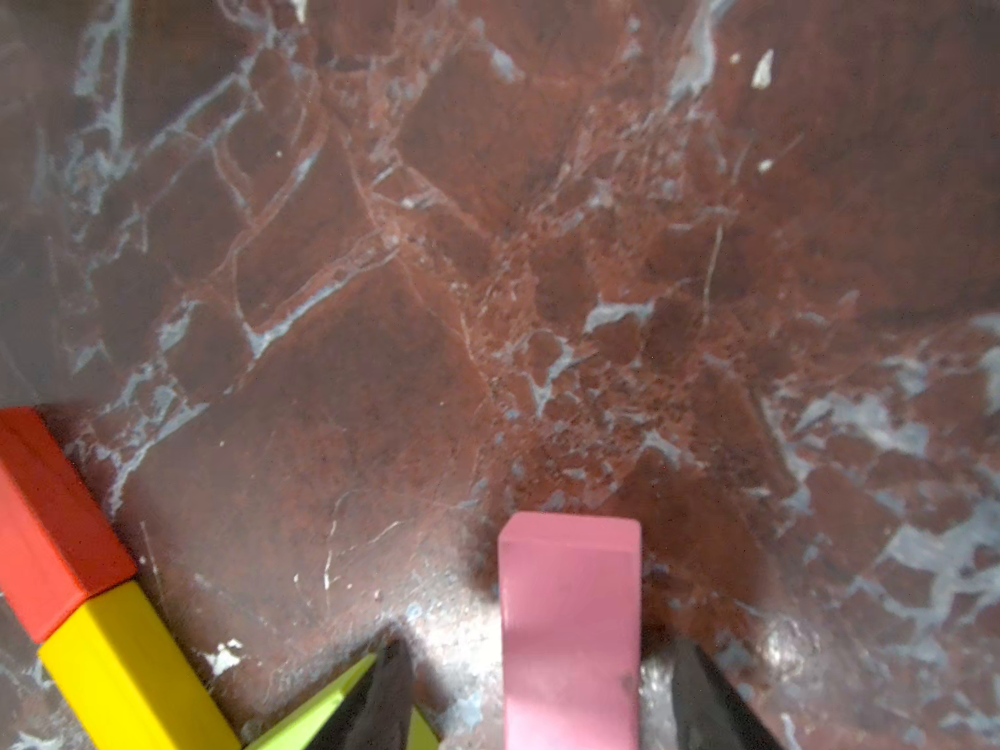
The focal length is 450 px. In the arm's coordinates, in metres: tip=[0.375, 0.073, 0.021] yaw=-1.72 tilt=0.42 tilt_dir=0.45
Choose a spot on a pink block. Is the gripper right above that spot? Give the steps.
Pink block: pixel (568, 651)
Going straight down, the gripper lands at: (542, 659)
Offset right in the picture ≈ 0.006 m
Offset up in the picture ≈ 0.003 m
Picture right, in the arm's axes = (cos(yaw), sin(yaw)) = (cos(-1.72), sin(-1.72)) = (-0.149, -0.989)
Picture up, in the arm's axes = (-sin(yaw), cos(yaw)) = (0.989, -0.149)
Move = offset right · picture right + offset up · picture up = 0.006 · (-0.149, -0.989) + 0.003 · (0.989, -0.149) = (0.002, -0.006) m
New position = tip + move = (0.375, 0.073) + (0.002, -0.006) = (0.377, 0.067) m
Distance to move = √(0.002² + (-0.006)²) = 0.006 m
Lined up (within 0.02 m)? 0.006 < 0.02, so yes
